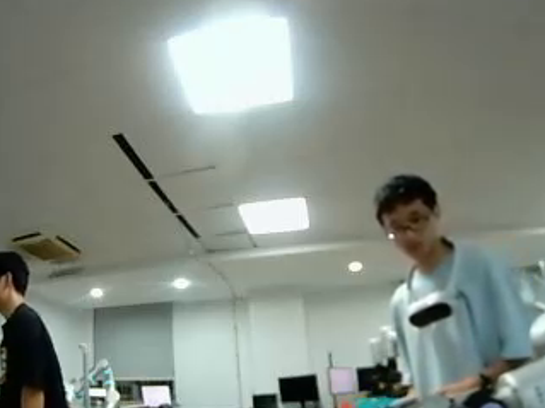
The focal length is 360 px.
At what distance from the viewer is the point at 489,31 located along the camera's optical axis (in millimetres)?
1544

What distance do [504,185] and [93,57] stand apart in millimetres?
3408

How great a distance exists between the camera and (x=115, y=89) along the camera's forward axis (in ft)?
6.178

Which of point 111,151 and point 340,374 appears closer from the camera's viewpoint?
point 111,151

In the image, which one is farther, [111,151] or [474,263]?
[111,151]

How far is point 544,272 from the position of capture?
12.471 ft

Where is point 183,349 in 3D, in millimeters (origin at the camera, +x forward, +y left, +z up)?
(4693, 1312, -1954)

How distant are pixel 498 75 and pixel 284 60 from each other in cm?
127.7

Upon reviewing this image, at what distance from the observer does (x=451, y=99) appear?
205.6 cm

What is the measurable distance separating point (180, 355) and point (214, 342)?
57.4cm

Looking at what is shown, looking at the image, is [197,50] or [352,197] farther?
[352,197]

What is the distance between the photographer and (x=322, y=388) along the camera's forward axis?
4055 mm

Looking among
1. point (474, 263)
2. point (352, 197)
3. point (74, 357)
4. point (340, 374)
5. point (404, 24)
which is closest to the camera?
point (474, 263)

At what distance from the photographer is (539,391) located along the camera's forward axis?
29.8cm

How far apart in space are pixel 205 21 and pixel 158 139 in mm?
948

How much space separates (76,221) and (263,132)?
2.041 m

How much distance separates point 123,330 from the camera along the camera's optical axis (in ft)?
16.733

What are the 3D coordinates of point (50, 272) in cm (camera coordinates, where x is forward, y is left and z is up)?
(401.0, 292.3, -70.1)

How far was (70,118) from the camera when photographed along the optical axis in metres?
1.998

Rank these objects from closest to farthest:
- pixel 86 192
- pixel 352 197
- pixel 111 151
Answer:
pixel 111 151
pixel 86 192
pixel 352 197

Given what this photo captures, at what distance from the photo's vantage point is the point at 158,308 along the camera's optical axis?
16.814 feet

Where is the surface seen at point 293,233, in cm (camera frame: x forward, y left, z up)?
(374.5, -21.2, -30.1)

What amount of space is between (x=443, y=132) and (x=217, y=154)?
1588 millimetres
